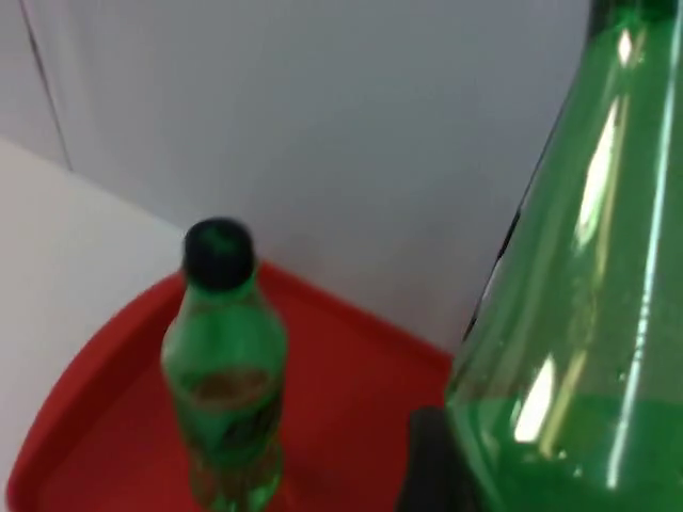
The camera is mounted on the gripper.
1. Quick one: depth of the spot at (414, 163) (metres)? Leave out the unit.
0.398
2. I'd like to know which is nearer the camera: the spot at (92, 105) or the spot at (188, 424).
spot at (188, 424)
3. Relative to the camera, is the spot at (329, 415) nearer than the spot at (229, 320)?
Nope
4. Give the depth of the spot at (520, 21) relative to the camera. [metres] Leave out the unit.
0.306
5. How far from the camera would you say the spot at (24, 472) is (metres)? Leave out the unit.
0.422
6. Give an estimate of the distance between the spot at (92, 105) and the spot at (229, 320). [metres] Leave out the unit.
0.316
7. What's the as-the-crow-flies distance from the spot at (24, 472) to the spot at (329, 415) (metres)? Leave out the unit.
0.206
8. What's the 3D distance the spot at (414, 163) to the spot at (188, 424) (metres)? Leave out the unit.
0.200
